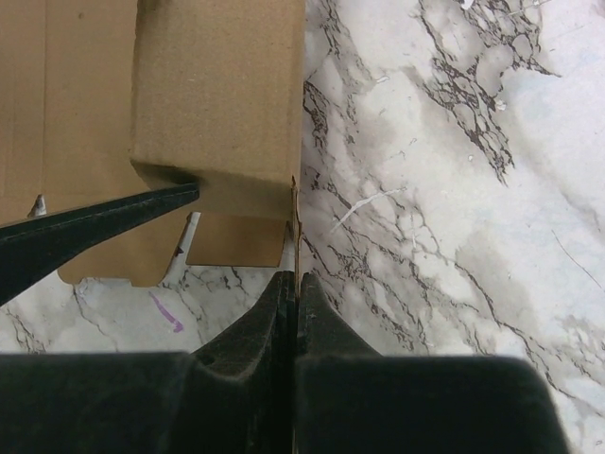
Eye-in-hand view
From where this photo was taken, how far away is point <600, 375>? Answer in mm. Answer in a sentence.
Seen from the camera, point <600, 375> lies at a depth of 190 millimeters.
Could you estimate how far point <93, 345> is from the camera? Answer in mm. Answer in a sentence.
Seen from the camera, point <93, 345> lies at a depth of 223 millimeters.
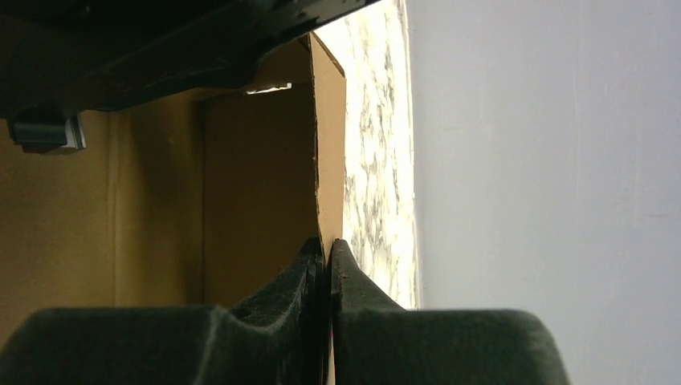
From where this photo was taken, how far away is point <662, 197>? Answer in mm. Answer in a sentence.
Seen from the camera, point <662, 197> lies at a depth of 448 millimeters.
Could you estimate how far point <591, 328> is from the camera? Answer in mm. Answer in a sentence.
Seen from the camera, point <591, 328> lies at a depth of 512 millimeters.
